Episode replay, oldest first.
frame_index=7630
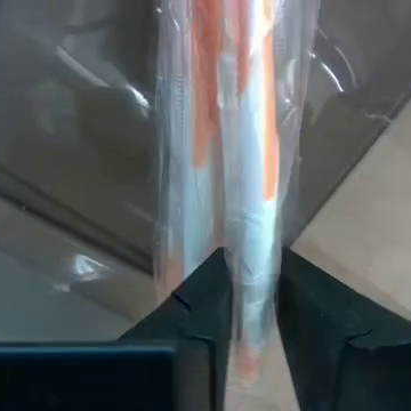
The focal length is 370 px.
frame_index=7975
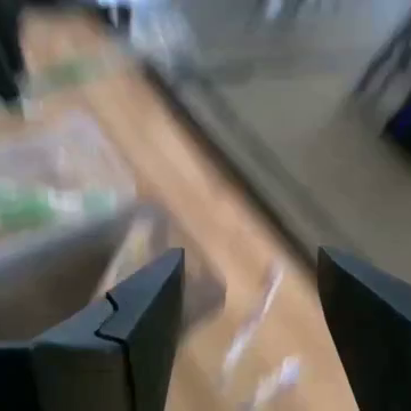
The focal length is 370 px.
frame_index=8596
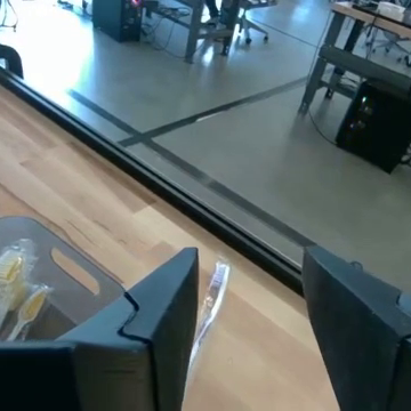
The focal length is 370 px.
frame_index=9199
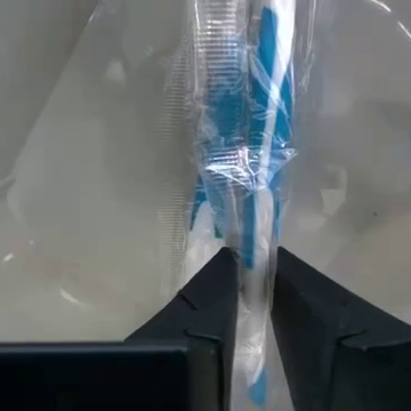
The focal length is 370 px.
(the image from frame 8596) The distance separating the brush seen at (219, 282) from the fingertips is 29.2 centimeters.
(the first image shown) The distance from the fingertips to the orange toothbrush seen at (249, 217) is 2.4 centimeters.
